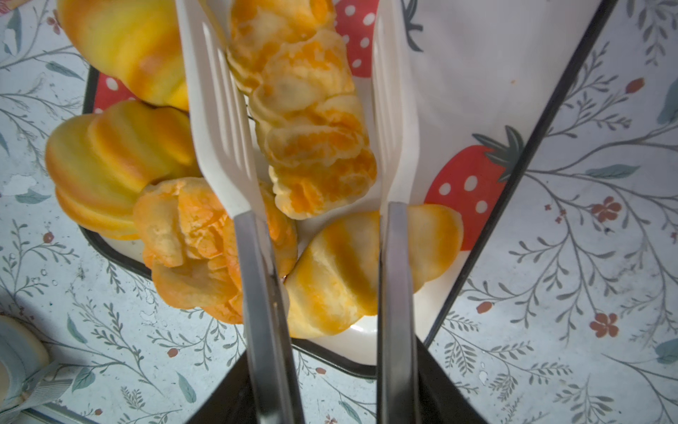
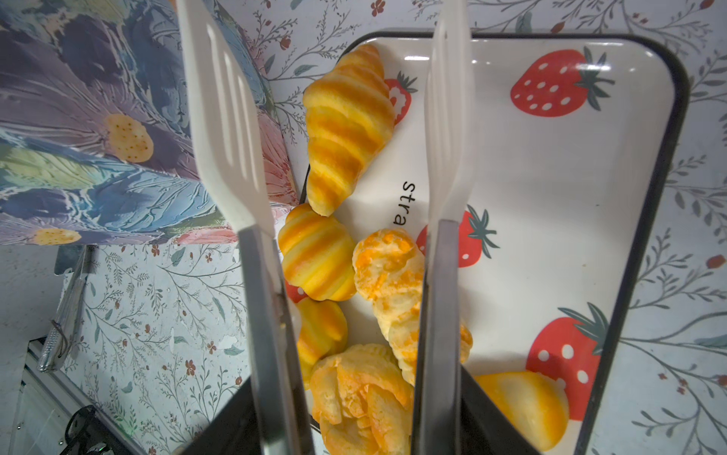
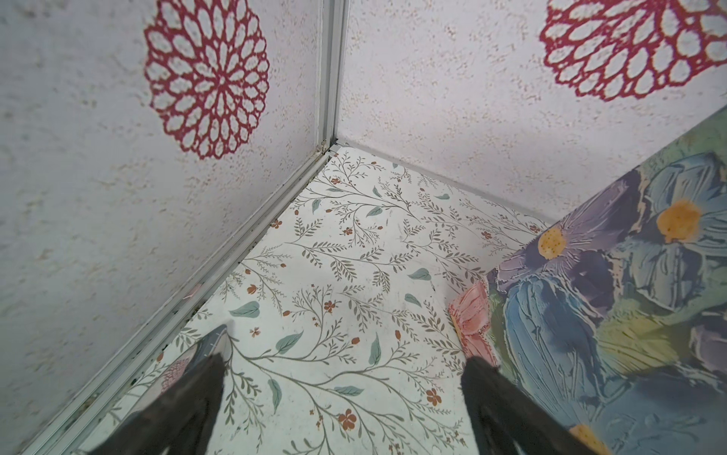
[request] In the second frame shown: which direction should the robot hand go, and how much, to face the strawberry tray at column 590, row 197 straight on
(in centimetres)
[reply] 17.0 centimeters right, 1.9 centimeters up
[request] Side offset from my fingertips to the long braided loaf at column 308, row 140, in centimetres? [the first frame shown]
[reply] 1.2 centimeters left
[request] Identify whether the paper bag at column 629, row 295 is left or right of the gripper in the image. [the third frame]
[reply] right
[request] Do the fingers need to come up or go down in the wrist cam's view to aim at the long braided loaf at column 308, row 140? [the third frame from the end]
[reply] up
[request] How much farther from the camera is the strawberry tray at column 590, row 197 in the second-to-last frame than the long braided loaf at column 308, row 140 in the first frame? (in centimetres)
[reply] 7.4 centimeters
